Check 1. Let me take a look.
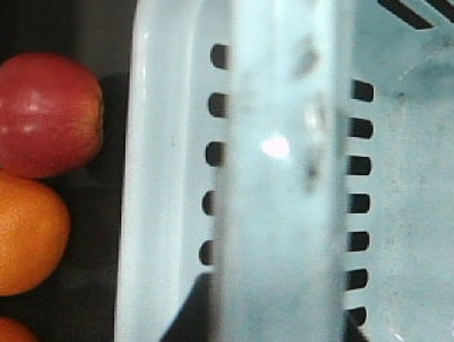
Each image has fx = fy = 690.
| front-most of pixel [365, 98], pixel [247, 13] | Pixel [247, 13]. |
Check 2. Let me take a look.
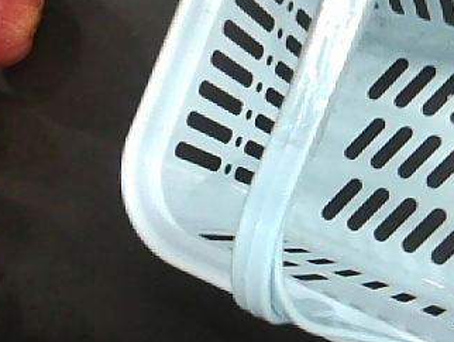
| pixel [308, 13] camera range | 39.7 cm. |
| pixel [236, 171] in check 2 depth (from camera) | 39.9 cm. |
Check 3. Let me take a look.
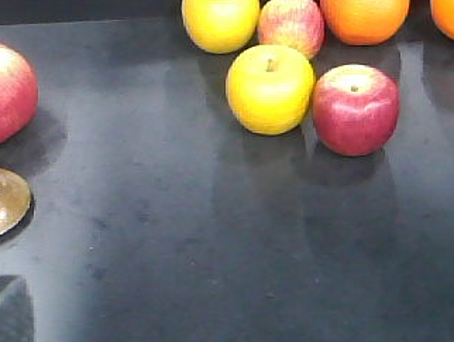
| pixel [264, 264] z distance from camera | 54.7 cm. |
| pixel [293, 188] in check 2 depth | 18.1 cm. |
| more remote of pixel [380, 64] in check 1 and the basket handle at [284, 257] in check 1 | Pixel [380, 64] in check 1. |
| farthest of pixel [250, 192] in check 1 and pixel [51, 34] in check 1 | Pixel [51, 34] in check 1. |
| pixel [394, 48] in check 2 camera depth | 42.8 cm. |
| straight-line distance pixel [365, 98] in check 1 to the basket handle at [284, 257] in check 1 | 24.2 cm. |
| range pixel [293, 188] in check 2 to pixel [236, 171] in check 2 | 21.8 cm. |
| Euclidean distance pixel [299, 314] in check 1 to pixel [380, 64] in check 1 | 24.3 cm. |
